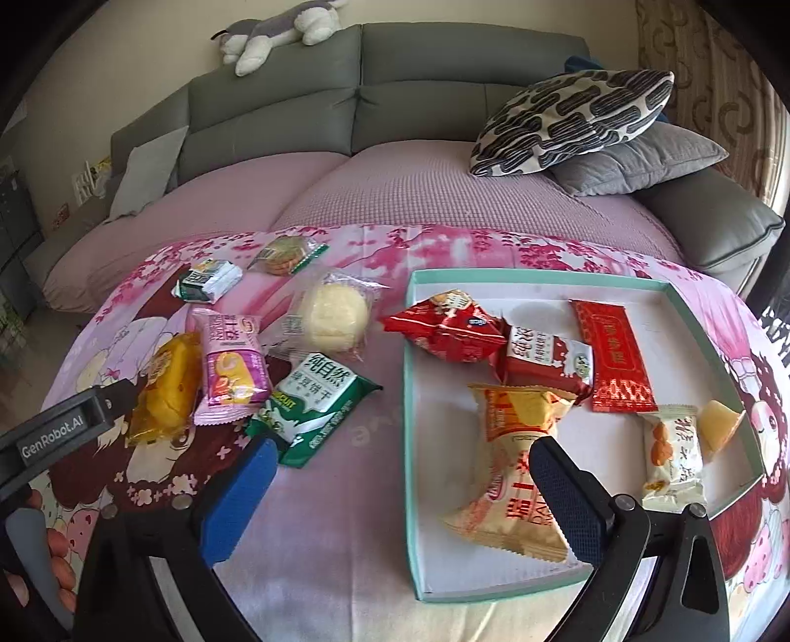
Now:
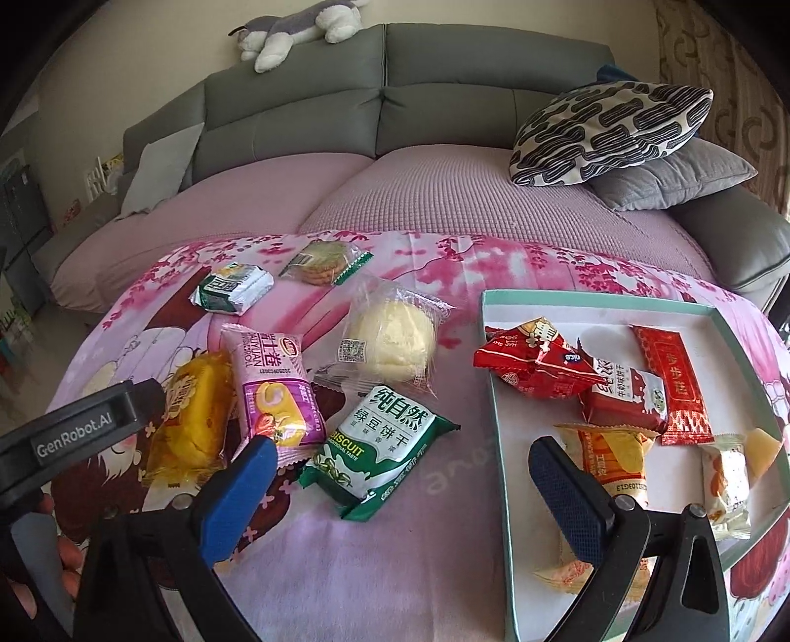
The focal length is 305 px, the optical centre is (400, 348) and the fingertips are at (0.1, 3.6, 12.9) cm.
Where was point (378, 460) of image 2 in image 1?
[305, 410]
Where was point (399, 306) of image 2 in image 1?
[332, 287]
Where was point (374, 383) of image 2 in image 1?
[311, 352]
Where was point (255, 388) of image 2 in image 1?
[215, 357]
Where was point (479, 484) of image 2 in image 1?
[398, 438]
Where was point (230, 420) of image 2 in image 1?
[200, 388]
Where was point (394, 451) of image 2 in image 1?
[319, 403]
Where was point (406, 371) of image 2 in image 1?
[339, 342]
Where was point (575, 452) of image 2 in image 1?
[481, 407]
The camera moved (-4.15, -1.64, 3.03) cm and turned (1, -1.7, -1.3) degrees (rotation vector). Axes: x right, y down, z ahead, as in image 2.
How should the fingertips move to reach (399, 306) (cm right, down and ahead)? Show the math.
In image 1: (332, 287)
Lens distortion: small
Without the rotation = (332, 287) rotated by (-1, 1.7, 1.3) degrees = (343, 291)
Shift in x = 343 − 399 = -56 px
Pixels from centre = 343 − 400 = -57 px
Depth = (focal length × move right − pixels from centre × move ahead) / shift = (305 × (-4.15) − (-57) × 3.03) / (-56) = (-1265.75 − (-172.71)) / (-56) = -1093.04 / (-56) = 19.5 cm
Right of the camera = (x − centre x) × depth / focal length = (399 − 400) × 19.5 / 305 = -0.1 cm
Down from the camera = (y − centre y) × depth / focal length = (306 − 348) × 19.5 / 305 = -2.7 cm
Offset = (right, down, depth) − fingertips = (-0.1, -2.7, 19.5) − (0.1, 3.6, 12.9) = (-0.2, -6.3, 6.6) cm
If I closed now, would that point be between the fingertips? no
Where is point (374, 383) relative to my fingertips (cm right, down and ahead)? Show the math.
In image 1: (311, 352)
Lens distortion: too large to triangulate
Depth ≈ 18.7 cm
Right of the camera = (x − centre x) × depth / focal length = (374 − 400) × 18.7 / 305 = -1.6 cm
Down from the camera = (y − centre y) × depth / focal length = (383 − 348) × 18.7 / 305 = 2.1 cm
Offset = (right, down, depth) − fingertips = (-1.6, 2.1, 18.7) − (0.1, 3.6, 12.9) = (-1.7, -1.5, 5.8) cm
If I closed now, would that point be between the fingertips? no
